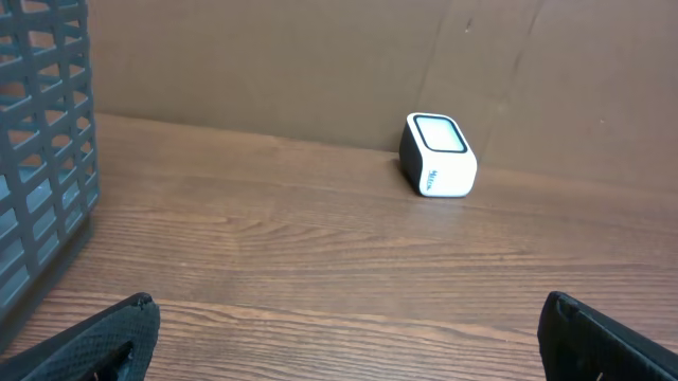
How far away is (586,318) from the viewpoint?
0.077 m

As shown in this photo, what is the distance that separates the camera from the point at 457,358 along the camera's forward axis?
0.282 meters

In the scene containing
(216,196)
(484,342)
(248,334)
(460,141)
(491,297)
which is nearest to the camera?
(248,334)

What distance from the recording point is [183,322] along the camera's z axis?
0.270m

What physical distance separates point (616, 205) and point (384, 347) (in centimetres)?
54.8

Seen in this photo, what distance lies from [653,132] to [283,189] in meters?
0.681

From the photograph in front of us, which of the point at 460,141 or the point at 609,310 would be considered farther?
the point at 460,141

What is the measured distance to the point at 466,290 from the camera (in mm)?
353

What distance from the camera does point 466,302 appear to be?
0.338 meters

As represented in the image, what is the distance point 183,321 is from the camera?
0.271 metres

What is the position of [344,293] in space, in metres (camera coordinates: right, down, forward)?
(0.004, 0.095, 0.322)

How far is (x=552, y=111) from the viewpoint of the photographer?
603mm

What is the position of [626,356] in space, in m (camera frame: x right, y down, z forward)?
(0.056, 0.032, 0.066)

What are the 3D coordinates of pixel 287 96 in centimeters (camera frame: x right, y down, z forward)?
(-9.0, -16.1, 58.4)

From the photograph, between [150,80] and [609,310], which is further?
[150,80]

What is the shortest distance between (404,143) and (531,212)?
219 mm

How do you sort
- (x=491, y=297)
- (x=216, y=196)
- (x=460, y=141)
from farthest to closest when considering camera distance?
(x=460, y=141), (x=216, y=196), (x=491, y=297)

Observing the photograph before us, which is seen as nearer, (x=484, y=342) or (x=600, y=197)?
(x=484, y=342)

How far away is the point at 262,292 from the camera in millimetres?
308

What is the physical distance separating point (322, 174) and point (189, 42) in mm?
297

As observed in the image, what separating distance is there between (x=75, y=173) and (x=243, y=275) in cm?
16.0

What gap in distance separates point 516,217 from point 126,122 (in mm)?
631

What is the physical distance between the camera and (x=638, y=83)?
0.579 metres
